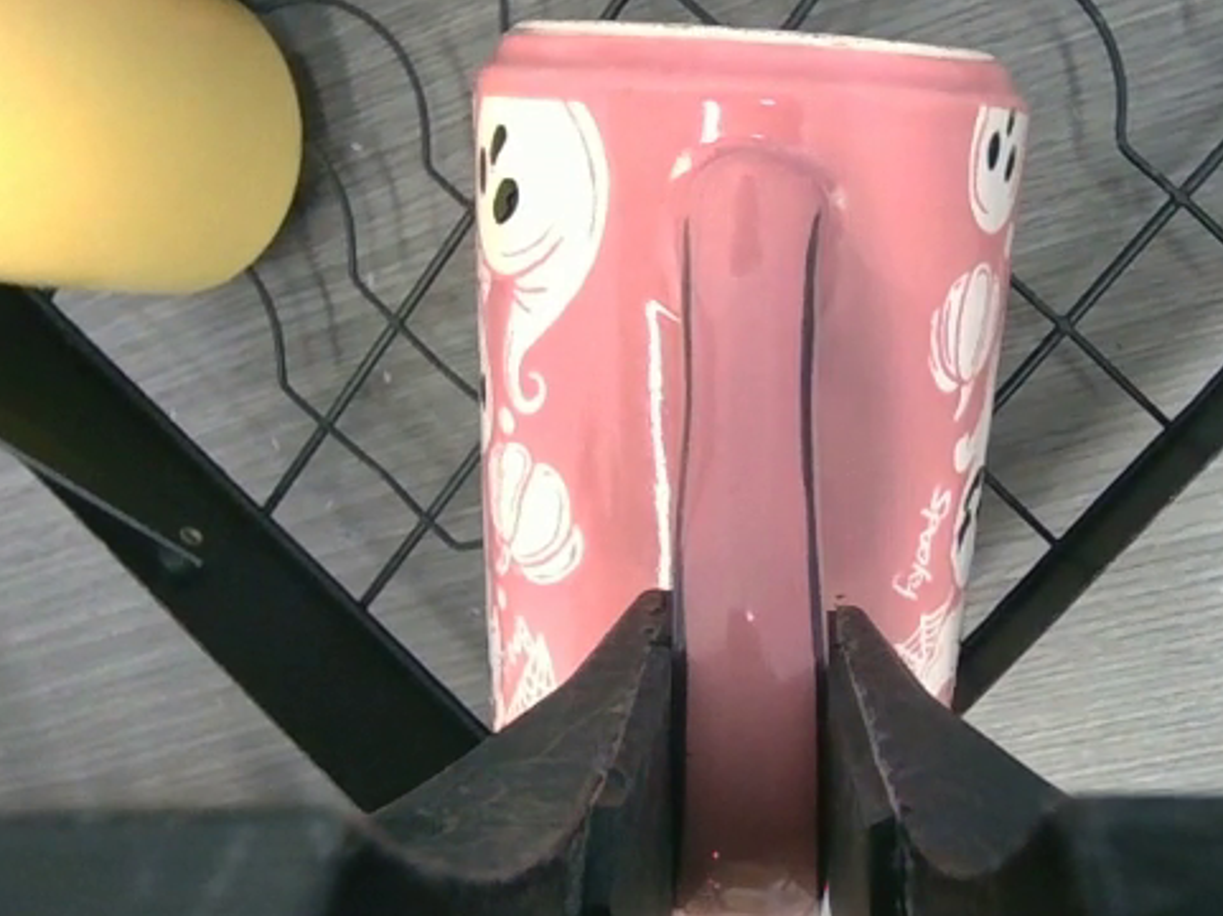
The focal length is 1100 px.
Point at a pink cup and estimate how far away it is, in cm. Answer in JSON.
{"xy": [746, 184], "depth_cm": 13.3}
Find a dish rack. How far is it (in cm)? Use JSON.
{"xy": [237, 421], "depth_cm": 31.0}
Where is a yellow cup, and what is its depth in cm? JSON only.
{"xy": [6, 113], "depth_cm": 20.5}
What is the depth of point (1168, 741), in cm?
27.1
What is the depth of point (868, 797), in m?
0.089
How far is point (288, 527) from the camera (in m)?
0.313
